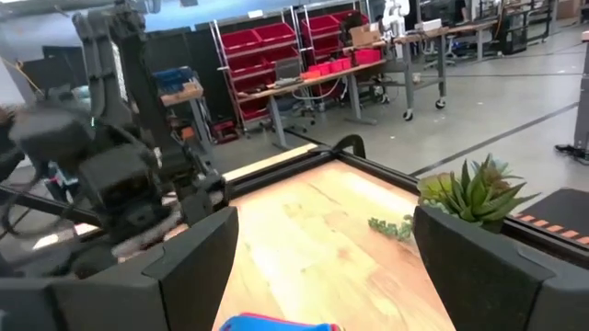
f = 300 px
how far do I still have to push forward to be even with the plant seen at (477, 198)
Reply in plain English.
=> 192 mm in the pointing direction.
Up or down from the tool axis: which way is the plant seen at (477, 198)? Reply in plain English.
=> The gripper should go down.
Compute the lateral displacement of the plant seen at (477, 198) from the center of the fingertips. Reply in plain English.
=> It comes to 186 mm right.
